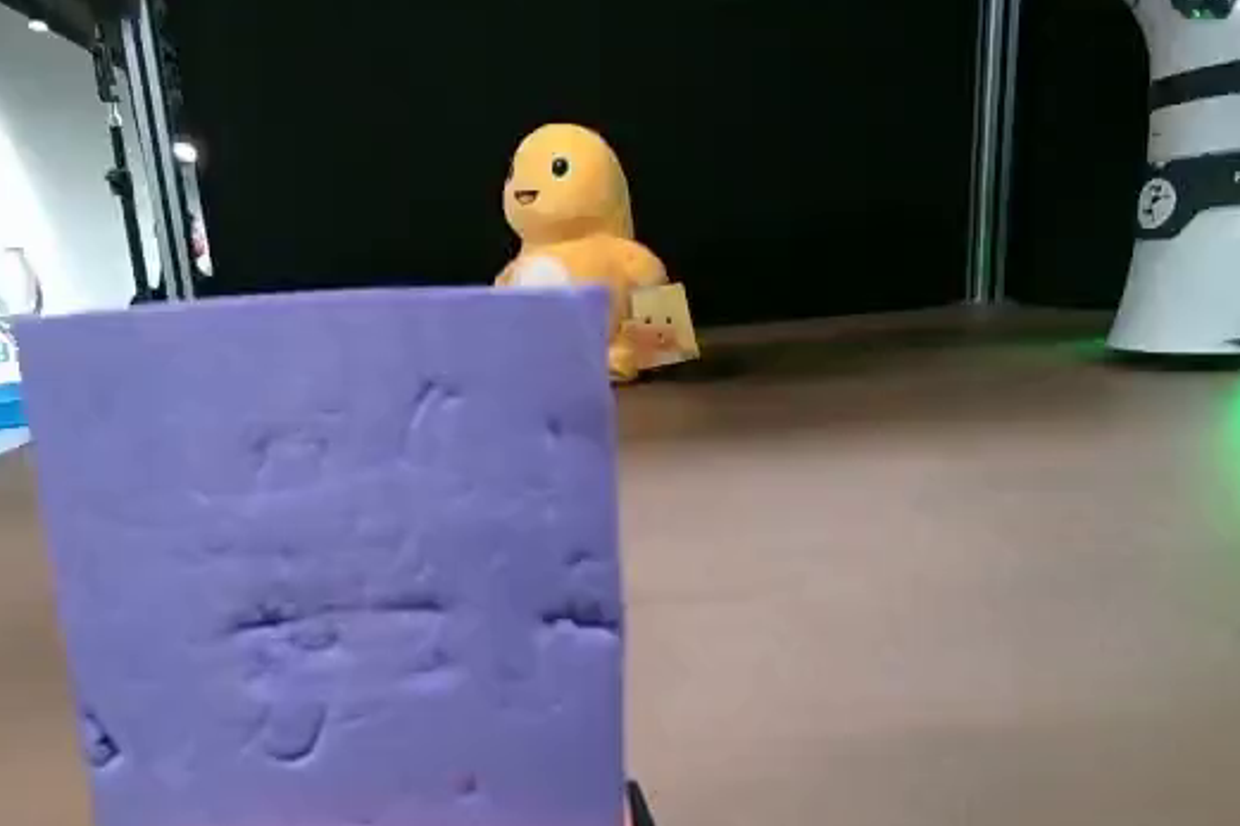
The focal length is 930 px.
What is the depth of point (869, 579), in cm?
33.8
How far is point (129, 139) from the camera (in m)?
1.299
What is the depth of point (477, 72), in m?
1.221
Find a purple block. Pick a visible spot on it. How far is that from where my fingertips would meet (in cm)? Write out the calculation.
Where the fingertips would meet: at (440, 817), depth ~ 15.6 cm
Purple block: at (329, 510), depth ~ 8.8 cm
Ahead = object depth - fingertip depth = 8.8 - 15.6 = -6.8 cm
Right of the fingertips ~ -0.7 cm
Down from the fingertips ~ -5.1 cm
Distance = sqrt(ahead**2 + right**2 + down**2) = sqrt((-6.8)**2 + (-0.7)**2 + (-5.1)**2) = 8.5 cm
